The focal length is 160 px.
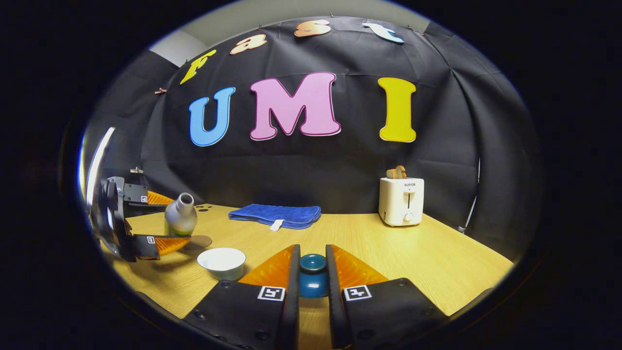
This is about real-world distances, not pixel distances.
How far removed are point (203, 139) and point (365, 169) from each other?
32.64 inches

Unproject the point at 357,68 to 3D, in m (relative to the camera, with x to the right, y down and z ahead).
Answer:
(0.194, -0.532, 0.480)

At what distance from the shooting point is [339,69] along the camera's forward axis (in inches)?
19.88

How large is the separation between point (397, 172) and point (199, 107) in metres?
1.043

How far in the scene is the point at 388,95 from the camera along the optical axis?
47.1 centimetres

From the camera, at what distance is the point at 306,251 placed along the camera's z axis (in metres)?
0.338

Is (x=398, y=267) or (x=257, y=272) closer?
(x=257, y=272)

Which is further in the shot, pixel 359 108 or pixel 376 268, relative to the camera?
pixel 359 108

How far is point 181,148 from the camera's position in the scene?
2.354 feet

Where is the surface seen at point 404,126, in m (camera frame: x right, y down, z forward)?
(0.353, -0.230, 0.490)

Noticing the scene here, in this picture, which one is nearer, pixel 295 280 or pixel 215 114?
pixel 295 280

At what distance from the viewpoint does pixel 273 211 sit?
2.184 ft

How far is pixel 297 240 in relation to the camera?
16.13 inches

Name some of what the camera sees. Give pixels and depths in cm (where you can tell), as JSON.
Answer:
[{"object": "wooden table", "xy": [412, 257], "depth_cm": 23.4}, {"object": "cup", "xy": [221, 261]}, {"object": "teal teacup lid", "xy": [312, 276], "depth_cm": 9.5}, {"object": "brown round coaster", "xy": [199, 241], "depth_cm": 32.9}]

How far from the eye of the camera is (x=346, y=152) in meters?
0.597

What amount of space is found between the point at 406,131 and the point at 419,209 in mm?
333

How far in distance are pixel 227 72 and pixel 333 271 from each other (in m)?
1.022

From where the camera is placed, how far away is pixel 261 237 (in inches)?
16.68
